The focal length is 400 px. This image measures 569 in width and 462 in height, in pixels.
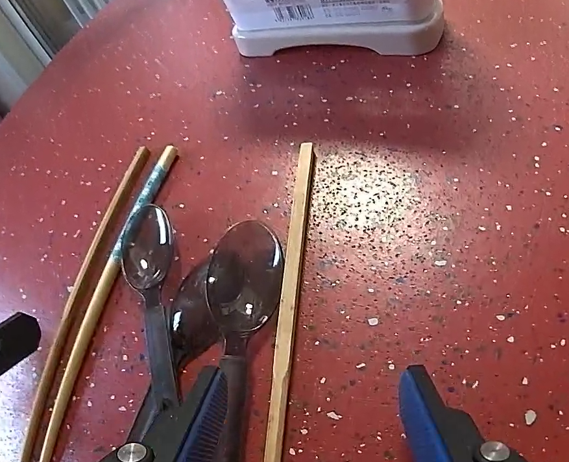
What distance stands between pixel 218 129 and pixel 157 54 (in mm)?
175

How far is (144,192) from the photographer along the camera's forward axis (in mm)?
225

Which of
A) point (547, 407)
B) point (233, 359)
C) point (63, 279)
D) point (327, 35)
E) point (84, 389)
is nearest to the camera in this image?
point (547, 407)

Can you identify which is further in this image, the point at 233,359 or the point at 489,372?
the point at 233,359

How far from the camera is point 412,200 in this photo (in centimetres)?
17.5

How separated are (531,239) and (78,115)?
14.88 inches

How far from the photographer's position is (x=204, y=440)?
0.291 feet

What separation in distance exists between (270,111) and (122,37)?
1.054 feet

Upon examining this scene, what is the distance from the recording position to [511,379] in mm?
120

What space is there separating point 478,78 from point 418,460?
213 millimetres

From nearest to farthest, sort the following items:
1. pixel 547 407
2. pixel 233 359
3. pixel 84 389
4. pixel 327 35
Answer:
pixel 547 407 < pixel 233 359 < pixel 84 389 < pixel 327 35

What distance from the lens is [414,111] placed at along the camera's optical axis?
206mm

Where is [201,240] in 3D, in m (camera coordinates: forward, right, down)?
(0.198, -0.042, 0.004)

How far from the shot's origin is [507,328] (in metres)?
0.13

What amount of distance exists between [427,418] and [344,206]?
11.5cm

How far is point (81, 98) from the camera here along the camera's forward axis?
36.1 cm

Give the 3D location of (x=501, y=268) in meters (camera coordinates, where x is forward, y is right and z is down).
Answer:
(0.144, 0.087, 0.014)

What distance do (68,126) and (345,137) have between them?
276mm

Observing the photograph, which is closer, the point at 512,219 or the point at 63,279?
the point at 512,219

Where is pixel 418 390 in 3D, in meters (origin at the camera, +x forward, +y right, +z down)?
(0.098, 0.036, 0.043)

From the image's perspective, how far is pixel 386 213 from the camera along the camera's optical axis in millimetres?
175

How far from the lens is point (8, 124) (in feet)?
1.41
